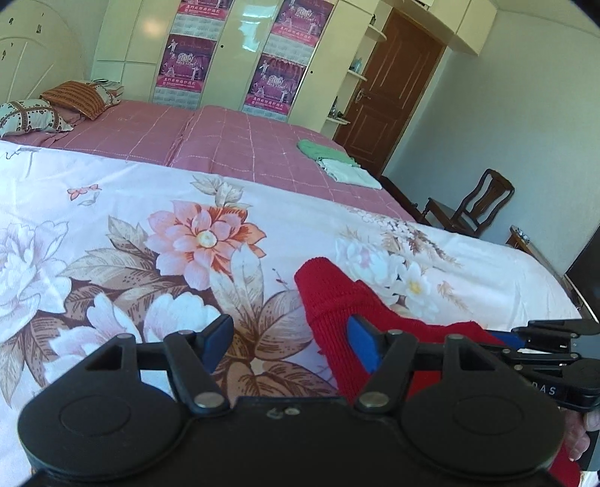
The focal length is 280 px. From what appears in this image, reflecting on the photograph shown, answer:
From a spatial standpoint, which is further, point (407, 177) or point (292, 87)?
point (407, 177)

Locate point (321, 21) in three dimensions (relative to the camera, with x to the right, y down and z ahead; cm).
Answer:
(21.3, -184.7, 163.6)

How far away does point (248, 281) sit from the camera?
0.197 meters

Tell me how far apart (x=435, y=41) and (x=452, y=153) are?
4.662 ft

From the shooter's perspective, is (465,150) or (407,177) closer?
(465,150)

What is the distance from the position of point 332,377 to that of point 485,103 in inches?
120.87

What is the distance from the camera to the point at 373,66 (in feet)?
7.744

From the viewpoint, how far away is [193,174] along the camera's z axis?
272 millimetres

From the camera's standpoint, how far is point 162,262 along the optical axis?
18.1 centimetres

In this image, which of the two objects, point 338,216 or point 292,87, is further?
point 292,87

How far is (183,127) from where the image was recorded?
3.927 feet

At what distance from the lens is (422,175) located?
2.828m

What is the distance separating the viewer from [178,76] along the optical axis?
5.586 feet

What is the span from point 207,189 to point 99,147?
3.107 feet

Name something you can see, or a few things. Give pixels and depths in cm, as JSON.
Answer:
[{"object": "brown door", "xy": [390, 97], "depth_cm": 265.5}, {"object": "wooden chair", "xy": [476, 206], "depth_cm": 209.8}, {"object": "pink checked bed", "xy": [244, 150], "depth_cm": 107.0}, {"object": "floral bedspread", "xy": [113, 232], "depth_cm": 17.8}]

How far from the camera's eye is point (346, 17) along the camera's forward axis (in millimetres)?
1632

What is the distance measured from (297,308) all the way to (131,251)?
12.7 centimetres

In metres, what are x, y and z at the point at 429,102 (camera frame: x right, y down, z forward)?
(1.621, -1.827, 2.715)
